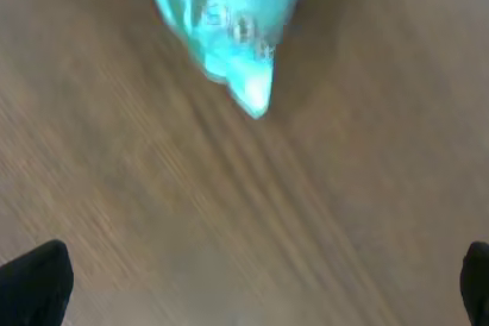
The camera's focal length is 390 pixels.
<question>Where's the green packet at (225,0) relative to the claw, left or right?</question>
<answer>The green packet at (225,0)? left.</answer>
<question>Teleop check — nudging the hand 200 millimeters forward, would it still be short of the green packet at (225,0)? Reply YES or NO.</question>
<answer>NO</answer>
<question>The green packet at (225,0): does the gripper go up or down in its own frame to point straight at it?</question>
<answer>You'd move up.</answer>
